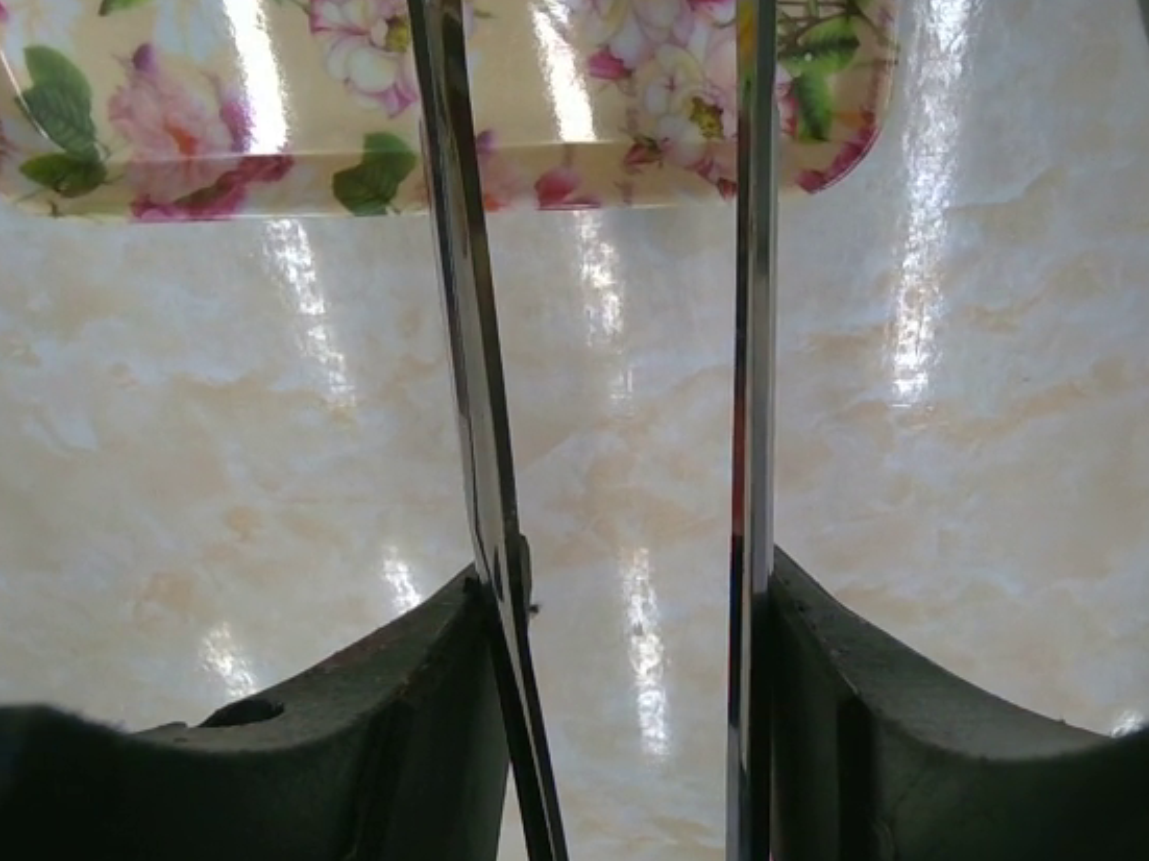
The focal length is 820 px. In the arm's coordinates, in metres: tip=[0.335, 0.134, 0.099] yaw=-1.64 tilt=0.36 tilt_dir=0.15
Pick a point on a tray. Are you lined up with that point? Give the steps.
Tray: at (182, 76)
Spot straight below the gripper: (665, 359)
Error right in the picture ≈ -0.112 m
Error up in the picture ≈ 0.070 m
Picture right, in the arm's axes = (cos(yaw), sin(yaw)) = (cos(-1.64), sin(-1.64)) = (-0.069, -0.998)
Picture up, in the arm's axes = (-sin(yaw), cos(yaw)) = (0.998, -0.069)
Move = error right × picture right + error up × picture up = -0.112 × (-0.069, -0.998) + 0.070 × (0.998, -0.069) = (0.078, 0.107) m
Goal = tip + move = (0.335, 0.134) + (0.078, 0.107) = (0.413, 0.241) m
Length of the move = √(0.078² + 0.107²) = 0.132 m
Lined up (within 0.02 m)? 0.132 ≥ 0.02, so no
